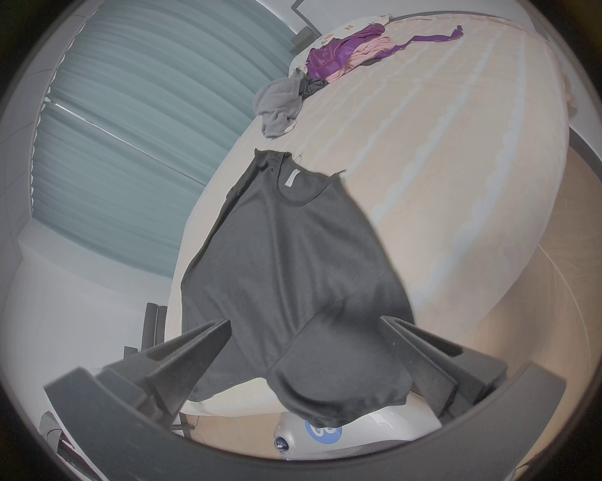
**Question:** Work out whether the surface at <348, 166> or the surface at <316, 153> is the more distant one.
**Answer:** the surface at <316, 153>

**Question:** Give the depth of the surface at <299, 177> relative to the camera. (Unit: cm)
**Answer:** approx. 25.2 cm

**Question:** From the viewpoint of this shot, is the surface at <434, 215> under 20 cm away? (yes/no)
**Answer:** yes

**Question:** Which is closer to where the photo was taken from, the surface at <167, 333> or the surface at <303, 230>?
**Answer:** the surface at <303, 230>

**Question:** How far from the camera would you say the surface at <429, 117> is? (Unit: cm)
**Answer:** approx. 13.2 cm

